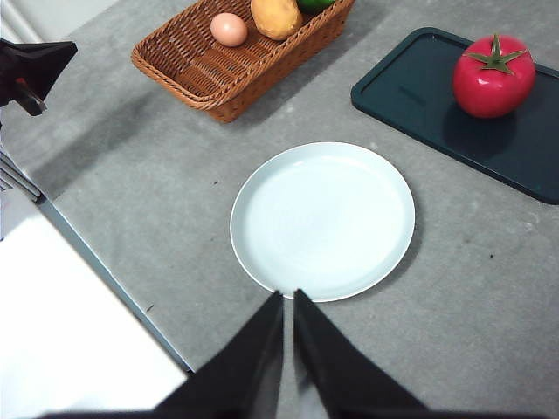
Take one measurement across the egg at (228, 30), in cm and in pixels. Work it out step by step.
Physical size ~ 5.2 cm
Edges: (210, 30), (247, 30)
Size in pixels = 247 - 210 = 37 px
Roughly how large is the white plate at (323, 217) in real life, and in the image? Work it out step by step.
Physical size ~ 18.3 cm
Edges: (231, 221), (414, 221)
Size in pixels = 414 - 231 = 183 px
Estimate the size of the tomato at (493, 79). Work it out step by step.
Physical size ~ 7.8 cm
Edges: (475, 42), (510, 111)
Size in pixels = sqrt((510 - 475)**2 + (111 - 42)**2) = 77 px
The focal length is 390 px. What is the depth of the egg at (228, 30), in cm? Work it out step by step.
Depth = focal length * physical size / size in pixels = 390 * 5.2 / 37 = 54.8 cm
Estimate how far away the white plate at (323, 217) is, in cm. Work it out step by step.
Depth = focal length * physical size / size in pixels = 390 * 18.3 / 183 = 39.0 cm
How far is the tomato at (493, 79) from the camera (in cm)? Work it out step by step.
Depth = focal length * physical size / size in pixels = 390 * 7.8 / 77 = 39.5 cm
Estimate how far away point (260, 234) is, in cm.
41.0
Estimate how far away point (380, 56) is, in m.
0.52
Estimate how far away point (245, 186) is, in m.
0.43
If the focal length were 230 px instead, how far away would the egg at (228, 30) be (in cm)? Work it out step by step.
Depth = focal length * physical size / size in pixels = 230 * 5.2 / 37 = 32.3 cm
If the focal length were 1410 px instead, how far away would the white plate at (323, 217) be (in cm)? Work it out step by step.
Depth = focal length * physical size / size in pixels = 1410 * 18.3 / 183 = 141.0 cm
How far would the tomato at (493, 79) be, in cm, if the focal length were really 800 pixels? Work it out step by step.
Depth = focal length * physical size / size in pixels = 800 * 7.8 / 77 = 81.0 cm
